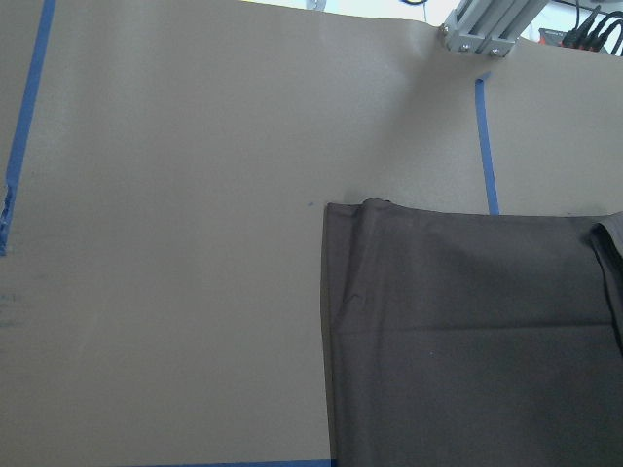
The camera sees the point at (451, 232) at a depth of 16 in.
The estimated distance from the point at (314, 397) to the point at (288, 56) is 12 in.
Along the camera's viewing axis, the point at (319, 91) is 16 in out.
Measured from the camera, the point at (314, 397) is 13 in away.
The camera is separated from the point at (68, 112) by 14 in.
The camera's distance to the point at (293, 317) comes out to 14 in.
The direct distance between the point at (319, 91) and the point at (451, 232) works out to 7 in.
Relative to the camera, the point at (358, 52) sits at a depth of 17 in.
